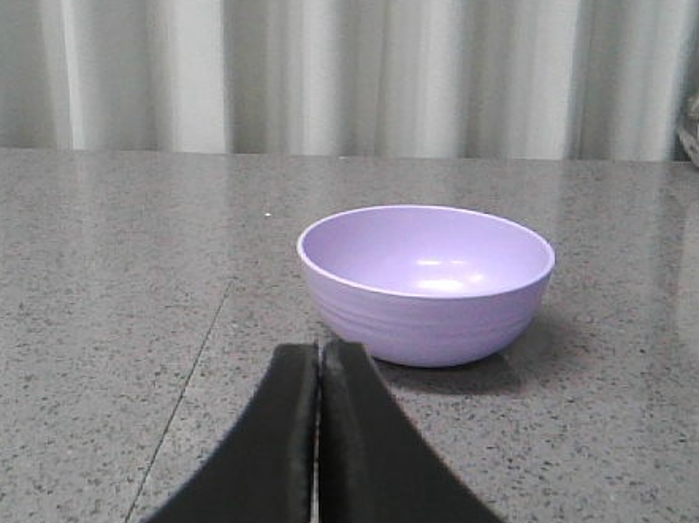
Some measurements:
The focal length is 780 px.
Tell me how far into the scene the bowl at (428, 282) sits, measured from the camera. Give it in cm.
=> 46.5 centimetres.
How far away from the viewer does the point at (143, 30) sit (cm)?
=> 82.4 centimetres.
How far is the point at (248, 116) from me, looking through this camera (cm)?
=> 84.2 centimetres.
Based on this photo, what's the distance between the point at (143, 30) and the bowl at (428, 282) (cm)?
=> 51.7 centimetres.
